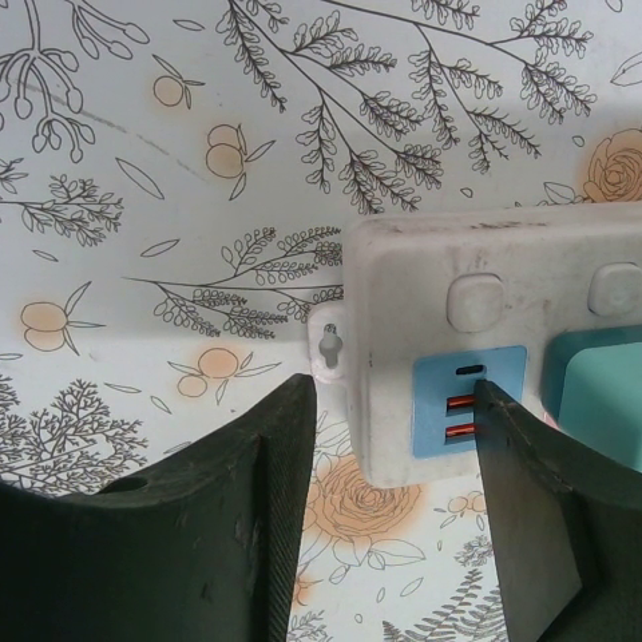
In order to align with the power strip at pixel [444, 284], should the arm translate left or right?
a) left
b) right
b) right
Along the gripper's pointing direction, would the power strip at pixel [444, 284] lie beyond a 2.3 cm advance?
a) Yes
b) No
b) No
